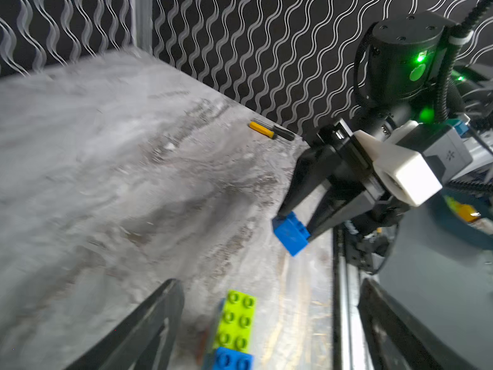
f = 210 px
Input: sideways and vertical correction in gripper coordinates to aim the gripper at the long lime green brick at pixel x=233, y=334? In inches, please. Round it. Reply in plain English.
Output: Go 1 in left and 5 in down.
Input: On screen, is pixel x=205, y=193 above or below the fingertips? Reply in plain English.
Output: Pixel x=205, y=193 appears above the fingertips in the picture.
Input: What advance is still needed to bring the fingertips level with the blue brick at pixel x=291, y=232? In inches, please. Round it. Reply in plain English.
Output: About 4 in, forward only.
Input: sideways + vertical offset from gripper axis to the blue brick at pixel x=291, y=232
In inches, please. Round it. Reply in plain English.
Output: It's 1 in right and 2 in down.
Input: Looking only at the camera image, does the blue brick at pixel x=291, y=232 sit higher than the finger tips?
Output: Yes.
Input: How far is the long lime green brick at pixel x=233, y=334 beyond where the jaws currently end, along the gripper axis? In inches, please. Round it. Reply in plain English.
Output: 2 in forward.
